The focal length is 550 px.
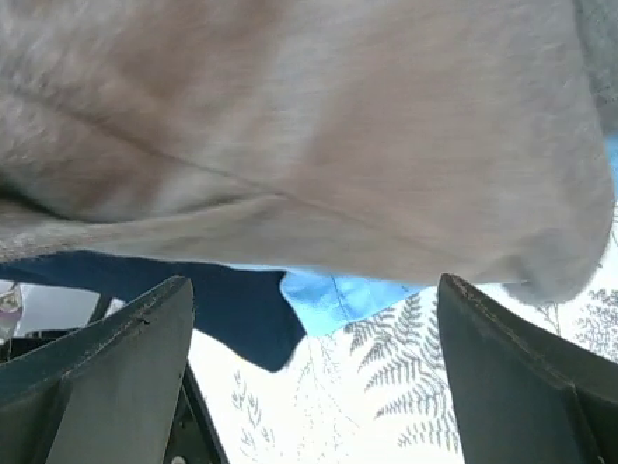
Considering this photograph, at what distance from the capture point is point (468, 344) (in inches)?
4.64

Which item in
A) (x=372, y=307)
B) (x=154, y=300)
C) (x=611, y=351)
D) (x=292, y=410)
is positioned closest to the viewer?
(x=154, y=300)

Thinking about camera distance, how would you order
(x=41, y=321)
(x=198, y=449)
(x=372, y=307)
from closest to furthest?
(x=372, y=307)
(x=198, y=449)
(x=41, y=321)

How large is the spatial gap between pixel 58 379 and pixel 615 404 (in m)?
0.073

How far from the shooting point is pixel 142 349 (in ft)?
0.354

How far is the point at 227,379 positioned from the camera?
442mm

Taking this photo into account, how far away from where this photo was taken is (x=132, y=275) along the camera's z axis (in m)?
0.294

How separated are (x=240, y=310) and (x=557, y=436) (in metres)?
0.303

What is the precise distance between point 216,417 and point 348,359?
0.139 meters

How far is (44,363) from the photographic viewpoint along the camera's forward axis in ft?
0.289

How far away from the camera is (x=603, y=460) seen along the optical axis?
0.204ft

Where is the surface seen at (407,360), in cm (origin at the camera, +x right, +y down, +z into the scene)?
(6.0, 7.9, 34.0)

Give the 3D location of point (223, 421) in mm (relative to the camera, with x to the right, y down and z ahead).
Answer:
(-67, 148, 436)

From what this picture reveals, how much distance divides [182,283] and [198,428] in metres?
0.341

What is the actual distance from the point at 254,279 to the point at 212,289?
37 millimetres

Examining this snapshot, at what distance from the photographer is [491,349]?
102mm

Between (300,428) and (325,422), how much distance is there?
23 millimetres

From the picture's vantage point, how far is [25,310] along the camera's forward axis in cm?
71.0

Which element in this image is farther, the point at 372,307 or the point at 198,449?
the point at 198,449

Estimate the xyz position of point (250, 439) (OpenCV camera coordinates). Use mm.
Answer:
(-44, 154, 414)

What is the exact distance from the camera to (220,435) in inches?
17.15

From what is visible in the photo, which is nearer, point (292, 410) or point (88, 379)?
point (88, 379)

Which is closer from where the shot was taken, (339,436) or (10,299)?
(339,436)
